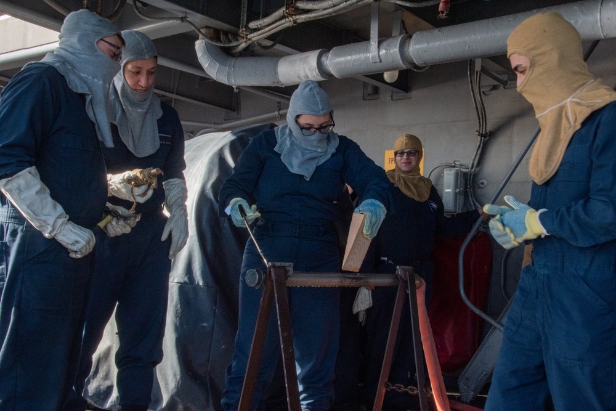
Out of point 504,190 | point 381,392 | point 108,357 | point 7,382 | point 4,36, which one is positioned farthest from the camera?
point 4,36

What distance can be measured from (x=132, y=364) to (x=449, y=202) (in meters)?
2.48

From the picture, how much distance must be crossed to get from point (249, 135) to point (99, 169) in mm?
1537

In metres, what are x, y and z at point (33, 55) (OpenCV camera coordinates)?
(-2.02, -1.10, 4.43)

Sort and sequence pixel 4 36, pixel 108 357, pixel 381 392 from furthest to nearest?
pixel 4 36, pixel 108 357, pixel 381 392

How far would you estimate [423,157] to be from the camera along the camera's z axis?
14.8 ft

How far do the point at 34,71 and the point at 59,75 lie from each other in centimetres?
8

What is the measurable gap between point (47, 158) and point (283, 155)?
37.1 inches

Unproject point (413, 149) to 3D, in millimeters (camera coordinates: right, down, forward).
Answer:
(652, -348, 3748)

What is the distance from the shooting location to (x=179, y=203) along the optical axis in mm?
2688

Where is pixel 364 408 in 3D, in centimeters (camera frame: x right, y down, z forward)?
(31, 111, 329)

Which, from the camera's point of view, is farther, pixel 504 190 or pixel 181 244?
pixel 504 190

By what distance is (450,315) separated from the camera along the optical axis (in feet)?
12.8

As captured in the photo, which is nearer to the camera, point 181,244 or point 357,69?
point 181,244

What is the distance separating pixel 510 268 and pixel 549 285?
2.27 m

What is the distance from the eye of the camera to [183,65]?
15.4 feet

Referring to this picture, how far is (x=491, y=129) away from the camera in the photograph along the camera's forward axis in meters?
4.15

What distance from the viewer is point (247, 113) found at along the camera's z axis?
5957 millimetres

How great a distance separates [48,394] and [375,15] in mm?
2573

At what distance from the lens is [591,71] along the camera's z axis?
369cm

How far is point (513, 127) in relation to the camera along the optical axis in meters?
4.07

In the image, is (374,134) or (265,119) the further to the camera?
(265,119)

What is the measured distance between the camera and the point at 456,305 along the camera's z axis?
12.8 ft
